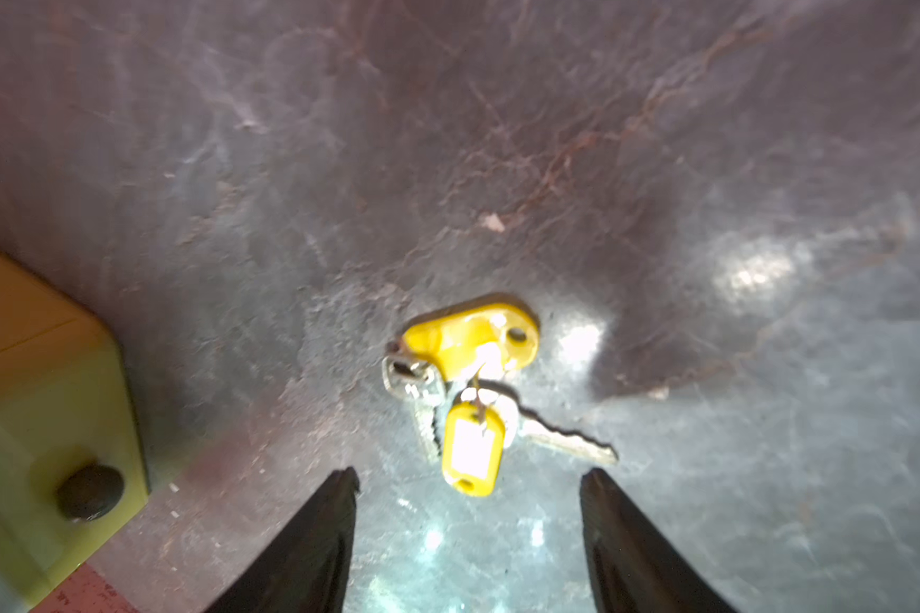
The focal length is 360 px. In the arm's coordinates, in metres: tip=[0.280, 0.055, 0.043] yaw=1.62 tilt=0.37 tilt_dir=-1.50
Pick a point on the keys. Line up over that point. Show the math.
Keys: at (470, 407)
Where the gripper would land: (498, 407)
Offset right in the image ≈ -0.010 m
Offset up in the image ≈ -0.003 m
Image right, in the arm's axes = (cos(yaw), sin(yaw)) = (cos(1.62), sin(1.62)) = (-0.049, 0.999)
Image up, in the arm's axes = (-sin(yaw), cos(yaw)) = (-0.999, -0.049)
Move = offset right × image right + offset up × image up = -0.010 × (-0.049, 0.999) + (-0.003) × (-0.999, -0.049) = (0.003, -0.010) m
Goal = tip + move = (0.280, 0.055) + (0.003, -0.010) = (0.283, 0.045) m
Distance to move = √(0.003² + (-0.010)²) = 0.010 m
Already lined up (within 0.02 m)? 0.010 < 0.02, so yes
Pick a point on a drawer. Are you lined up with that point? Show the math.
Drawer: at (45, 364)
Where the gripper would land: (498, 407)
Offset right in the image ≈ -0.214 m
Offset up in the image ≈ -0.019 m, ignoring height (the point only appears above the landing spot because of the viewpoint)
Image right, in the arm's axes = (cos(yaw), sin(yaw)) = (cos(1.62), sin(1.62)) = (-0.049, 0.999)
Image up, in the arm's axes = (-sin(yaw), cos(yaw)) = (-0.999, -0.049)
Move = offset right × image right + offset up × image up = -0.214 × (-0.049, 0.999) + (-0.019) × (-0.999, -0.049) = (0.029, -0.213) m
Goal = tip + move = (0.280, 0.055) + (0.029, -0.213) = (0.309, -0.158) m
Distance to move = √(0.029² + (-0.213)²) = 0.215 m
Lined up (within 0.02 m)? 0.215 ≥ 0.02, so no
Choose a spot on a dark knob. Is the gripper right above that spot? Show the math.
Dark knob: at (89, 492)
Where the gripper would land: (498, 407)
Offset right in the image ≈ -0.230 m
Offset up in the image ≈ -0.106 m
Image right, in the arm's axes = (cos(yaw), sin(yaw)) = (cos(1.62), sin(1.62)) = (-0.049, 0.999)
Image up, in the arm's axes = (-sin(yaw), cos(yaw)) = (-0.999, -0.049)
Move = offset right × image right + offset up × image up = -0.230 × (-0.049, 0.999) + (-0.106) × (-0.999, -0.049) = (0.117, -0.225) m
Goal = tip + move = (0.280, 0.055) + (0.117, -0.225) = (0.397, -0.170) m
Distance to move = √(0.117² + (-0.225)²) = 0.254 m
Lined up (within 0.02 m)? 0.254 ≥ 0.02, so no
